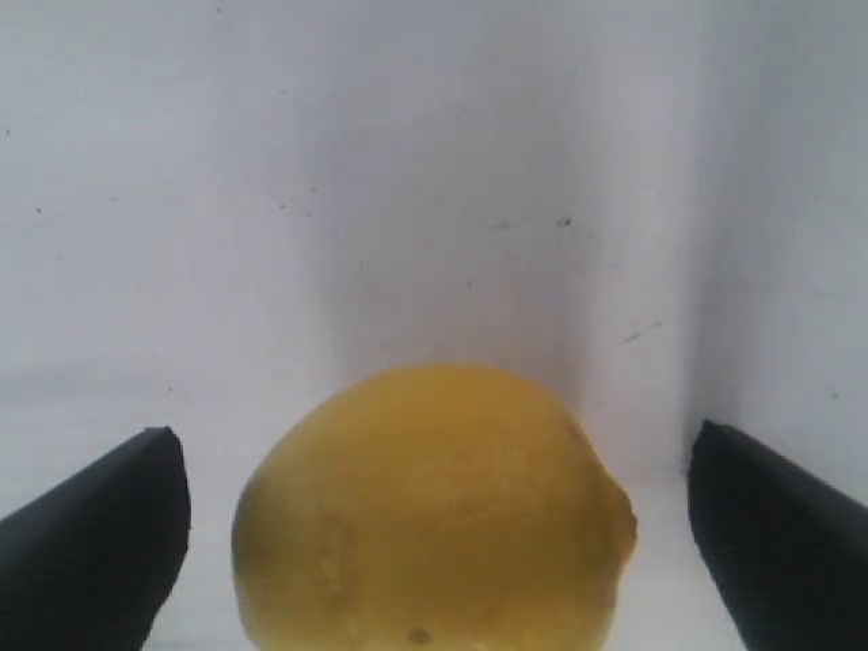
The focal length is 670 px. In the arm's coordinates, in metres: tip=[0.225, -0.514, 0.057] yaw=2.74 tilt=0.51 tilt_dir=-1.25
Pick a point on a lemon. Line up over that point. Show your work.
Lemon: at (434, 516)
Where the gripper would land: (441, 473)
Offset right in the image ≈ 0.009 m
Offset up in the image ≈ 0.002 m
Image right, in the arm's axes = (cos(yaw), sin(yaw)) = (cos(2.74), sin(2.74)) = (-0.920, 0.391)
Image up, in the arm's axes = (-sin(yaw), cos(yaw)) = (-0.391, -0.920)
Move = offset right * image right + offset up * image up = 0.009 * (-0.920, 0.391) + 0.002 * (-0.391, -0.920) = (-0.009, 0.002) m
New position = tip + move = (0.225, -0.514) + (-0.009, 0.002) = (0.216, -0.512) m
Distance to move = sqrt((-0.009)^2 + 0.002^2) = 0.009 m
Lined up before moving (within 0.02 m)? 0.009 < 0.02, so yes
